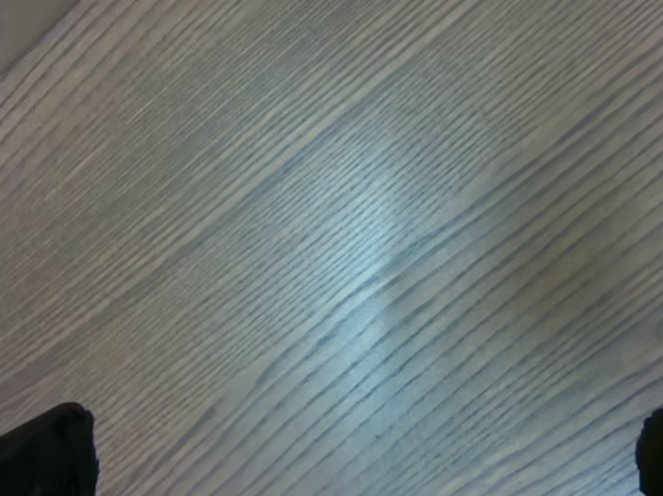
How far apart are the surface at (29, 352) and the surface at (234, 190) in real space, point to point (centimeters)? around 17.3 cm
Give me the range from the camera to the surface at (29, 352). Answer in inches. around 14.5 in
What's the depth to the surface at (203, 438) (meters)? around 0.344 m
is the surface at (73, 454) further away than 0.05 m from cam yes
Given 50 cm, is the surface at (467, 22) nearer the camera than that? yes
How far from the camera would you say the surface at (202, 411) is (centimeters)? around 34.4 cm
